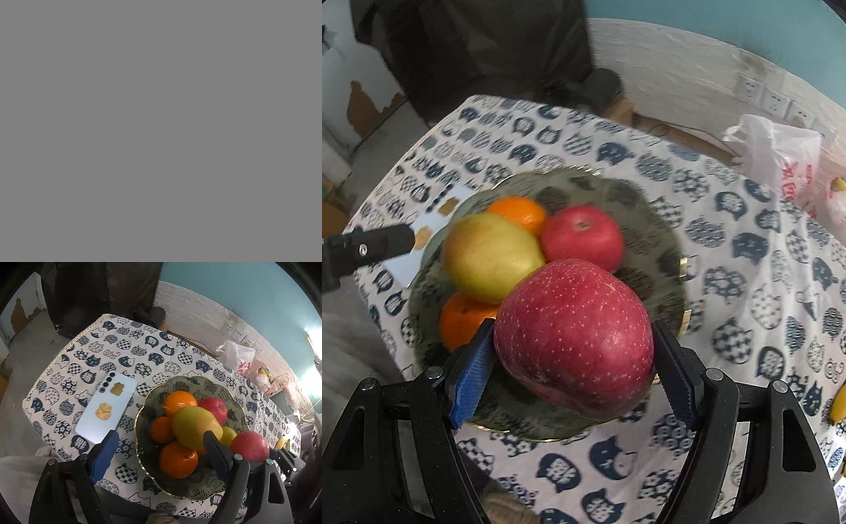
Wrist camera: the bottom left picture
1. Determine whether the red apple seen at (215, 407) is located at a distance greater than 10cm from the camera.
yes
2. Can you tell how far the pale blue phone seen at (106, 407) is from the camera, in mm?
It's 230mm away.
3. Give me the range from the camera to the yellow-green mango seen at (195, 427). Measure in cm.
About 16.0cm from the camera.
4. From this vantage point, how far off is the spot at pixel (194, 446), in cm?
About 16.3cm from the camera.
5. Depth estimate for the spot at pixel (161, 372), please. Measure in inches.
It's 11.9in away.
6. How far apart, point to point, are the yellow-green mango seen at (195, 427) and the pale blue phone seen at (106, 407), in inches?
Estimated: 6.7in.
